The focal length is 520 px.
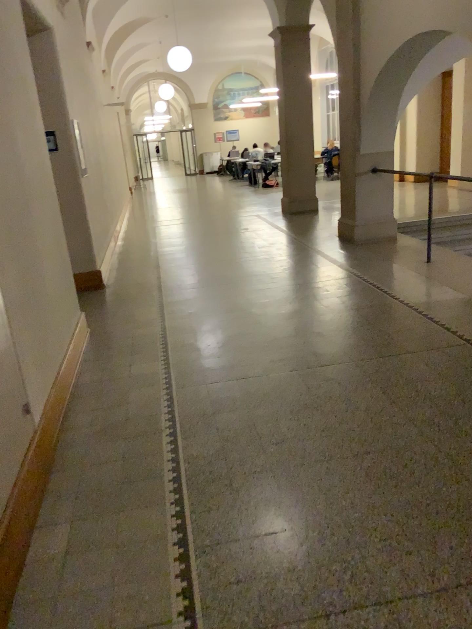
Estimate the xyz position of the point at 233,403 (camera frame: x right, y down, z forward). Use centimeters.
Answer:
(-1, 56, 308)

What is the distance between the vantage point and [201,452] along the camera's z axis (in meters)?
2.62

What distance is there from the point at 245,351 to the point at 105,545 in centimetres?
194

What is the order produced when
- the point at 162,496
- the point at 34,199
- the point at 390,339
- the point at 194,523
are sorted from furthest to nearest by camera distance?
the point at 390,339 → the point at 34,199 → the point at 162,496 → the point at 194,523

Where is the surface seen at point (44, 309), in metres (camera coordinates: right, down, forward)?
(-1.10, 0.01, 3.01)

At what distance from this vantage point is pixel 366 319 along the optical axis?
13.8ft

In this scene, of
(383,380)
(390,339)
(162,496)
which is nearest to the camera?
(162,496)

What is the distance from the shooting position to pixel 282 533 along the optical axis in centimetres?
203

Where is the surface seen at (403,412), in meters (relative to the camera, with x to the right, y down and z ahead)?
(0.91, 0.57, 2.81)

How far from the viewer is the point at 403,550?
1.90 meters

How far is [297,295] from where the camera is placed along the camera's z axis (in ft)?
16.3

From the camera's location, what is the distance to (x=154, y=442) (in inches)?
109

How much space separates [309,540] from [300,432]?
2.53 feet

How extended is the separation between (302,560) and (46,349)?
1863mm

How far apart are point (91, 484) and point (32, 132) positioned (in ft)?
6.31

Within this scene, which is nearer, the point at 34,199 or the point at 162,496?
the point at 162,496

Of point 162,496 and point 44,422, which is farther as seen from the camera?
point 44,422

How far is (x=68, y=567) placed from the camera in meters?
1.96

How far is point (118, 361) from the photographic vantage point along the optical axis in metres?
3.84

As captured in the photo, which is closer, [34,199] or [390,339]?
[34,199]

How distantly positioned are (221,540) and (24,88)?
252 centimetres

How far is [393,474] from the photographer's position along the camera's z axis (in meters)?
2.32

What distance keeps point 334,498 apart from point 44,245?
2239mm
